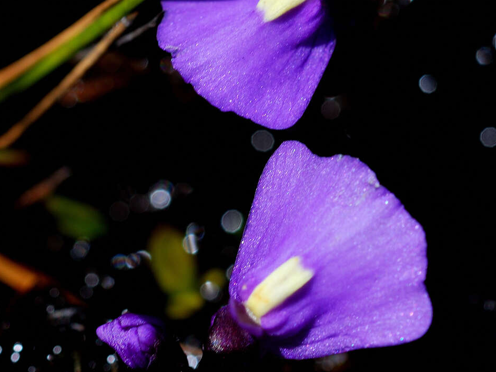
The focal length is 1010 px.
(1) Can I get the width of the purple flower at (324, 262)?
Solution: 1.4cm
